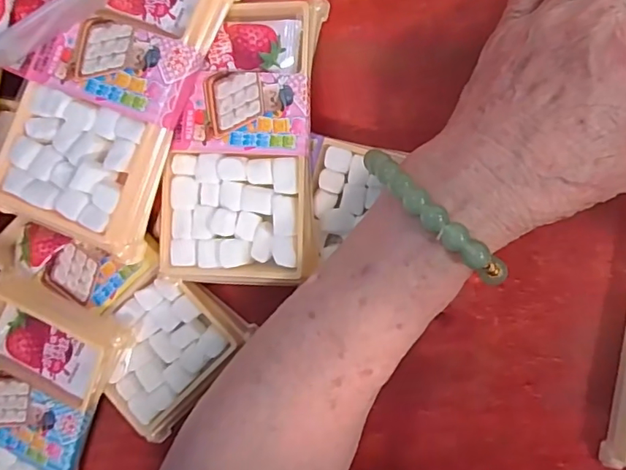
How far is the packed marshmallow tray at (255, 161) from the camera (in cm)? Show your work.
Opposite edges: (248, 2), (235, 285)
Physical span ≈ 13.2 cm
Apparent span = √((248 - 235)² + (285 - 2)²) = 283 px
Focal length ≈ 510 px
Depth = focal length · physical span / apparent span = 510 · 13.2 / 283 = 23.8 cm
